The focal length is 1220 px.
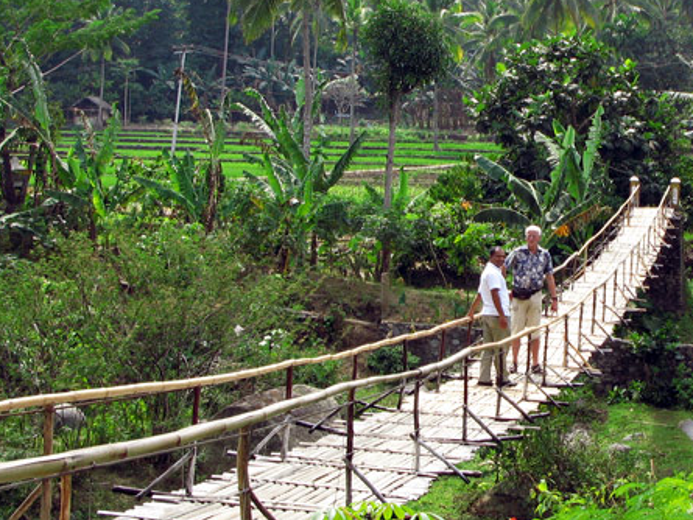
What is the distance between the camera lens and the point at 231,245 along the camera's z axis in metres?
18.6

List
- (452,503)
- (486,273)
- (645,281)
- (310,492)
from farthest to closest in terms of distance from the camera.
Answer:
1. (645,281)
2. (452,503)
3. (486,273)
4. (310,492)

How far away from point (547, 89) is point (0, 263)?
36.5 feet

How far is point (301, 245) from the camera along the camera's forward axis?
67.4 feet

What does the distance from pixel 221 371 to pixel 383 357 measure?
4.48 metres

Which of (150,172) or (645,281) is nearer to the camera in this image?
(645,281)

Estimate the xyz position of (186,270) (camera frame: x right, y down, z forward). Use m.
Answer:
(-2.02, 0.13, 15.89)

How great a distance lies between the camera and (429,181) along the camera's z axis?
34490 millimetres

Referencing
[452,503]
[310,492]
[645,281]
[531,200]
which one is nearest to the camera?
[310,492]

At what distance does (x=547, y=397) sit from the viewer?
10.6 metres

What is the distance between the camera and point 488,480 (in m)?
13.0

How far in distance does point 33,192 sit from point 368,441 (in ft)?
47.1

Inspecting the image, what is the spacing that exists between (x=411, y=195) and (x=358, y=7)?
13.3 metres

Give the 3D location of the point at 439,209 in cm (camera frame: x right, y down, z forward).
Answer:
(173, -93, 2254)

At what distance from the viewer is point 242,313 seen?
52.4 feet

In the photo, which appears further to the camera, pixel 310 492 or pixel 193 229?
pixel 193 229

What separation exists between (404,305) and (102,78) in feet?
87.7

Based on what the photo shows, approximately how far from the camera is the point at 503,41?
1659 inches

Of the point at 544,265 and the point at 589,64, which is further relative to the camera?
the point at 589,64

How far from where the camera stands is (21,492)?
12.8 meters

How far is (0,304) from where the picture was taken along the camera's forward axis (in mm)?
14596

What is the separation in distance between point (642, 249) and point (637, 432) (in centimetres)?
284

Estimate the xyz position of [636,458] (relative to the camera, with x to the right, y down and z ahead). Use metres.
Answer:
(3.40, 2.34, 14.07)
